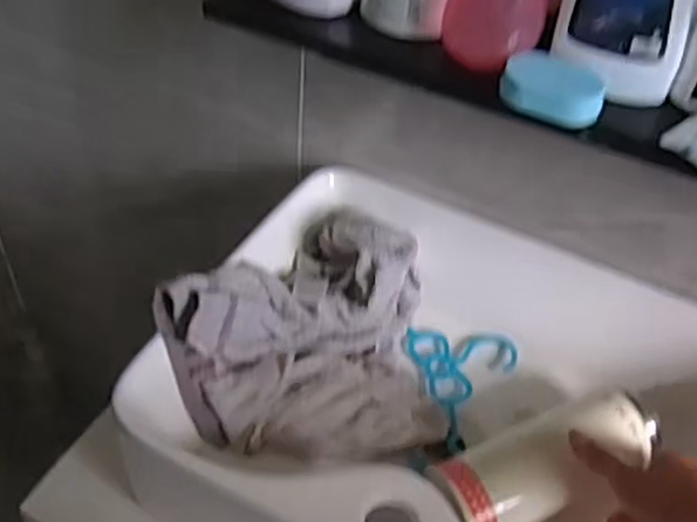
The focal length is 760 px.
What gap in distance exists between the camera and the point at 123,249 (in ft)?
4.516

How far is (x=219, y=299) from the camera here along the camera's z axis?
63.7cm

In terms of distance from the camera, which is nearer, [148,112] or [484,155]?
[484,155]

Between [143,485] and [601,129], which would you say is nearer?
[601,129]

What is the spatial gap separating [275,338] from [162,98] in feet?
1.167

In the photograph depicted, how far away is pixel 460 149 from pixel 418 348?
20.3 centimetres

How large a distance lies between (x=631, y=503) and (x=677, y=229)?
10.49 inches

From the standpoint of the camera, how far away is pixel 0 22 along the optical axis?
1035 mm

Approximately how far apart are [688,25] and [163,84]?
575mm

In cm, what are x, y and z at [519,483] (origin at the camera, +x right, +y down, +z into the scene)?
(13.8, 18.1, 62.0)

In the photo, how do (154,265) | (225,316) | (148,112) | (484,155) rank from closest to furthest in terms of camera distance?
1. (225,316)
2. (484,155)
3. (148,112)
4. (154,265)

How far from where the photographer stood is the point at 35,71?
1.082m

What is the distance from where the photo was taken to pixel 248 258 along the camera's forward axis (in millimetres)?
706

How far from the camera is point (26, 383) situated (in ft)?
4.674

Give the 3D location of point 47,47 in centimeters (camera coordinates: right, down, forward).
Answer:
(-42.1, -29.9, 103.9)

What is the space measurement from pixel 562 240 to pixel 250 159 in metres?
0.359

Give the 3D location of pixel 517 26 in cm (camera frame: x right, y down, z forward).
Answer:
(11.6, -16.2, 52.7)

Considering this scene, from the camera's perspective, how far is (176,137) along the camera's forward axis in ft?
2.989

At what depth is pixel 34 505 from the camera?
0.652 metres

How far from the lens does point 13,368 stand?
1.400m

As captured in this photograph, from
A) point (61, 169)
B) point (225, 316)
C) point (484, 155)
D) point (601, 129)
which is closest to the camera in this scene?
point (601, 129)

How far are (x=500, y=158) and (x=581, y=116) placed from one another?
0.201 metres

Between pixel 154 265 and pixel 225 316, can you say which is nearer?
pixel 225 316
